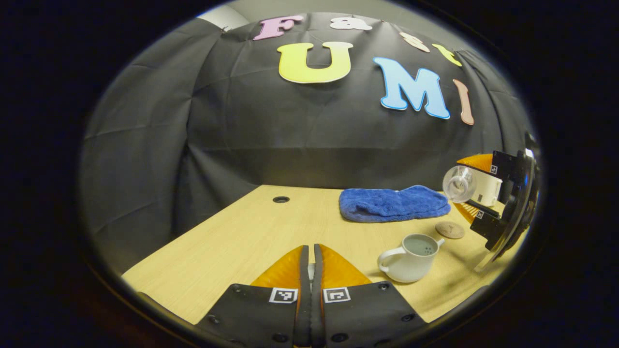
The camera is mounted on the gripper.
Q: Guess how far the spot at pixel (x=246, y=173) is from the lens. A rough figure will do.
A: Roughly 653 millimetres
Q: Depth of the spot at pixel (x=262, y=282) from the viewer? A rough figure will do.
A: Roughly 76 millimetres
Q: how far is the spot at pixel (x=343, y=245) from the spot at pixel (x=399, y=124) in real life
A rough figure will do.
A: Roughly 552 millimetres
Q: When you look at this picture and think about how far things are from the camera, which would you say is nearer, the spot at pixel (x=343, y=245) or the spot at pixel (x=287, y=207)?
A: The spot at pixel (x=343, y=245)
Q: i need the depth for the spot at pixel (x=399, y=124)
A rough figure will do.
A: Roughly 520 millimetres
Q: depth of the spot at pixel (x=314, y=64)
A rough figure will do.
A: Roughly 491 millimetres
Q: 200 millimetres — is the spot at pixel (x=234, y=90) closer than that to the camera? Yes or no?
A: No
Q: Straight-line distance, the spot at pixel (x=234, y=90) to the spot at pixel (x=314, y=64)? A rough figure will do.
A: Roughly 365 millimetres
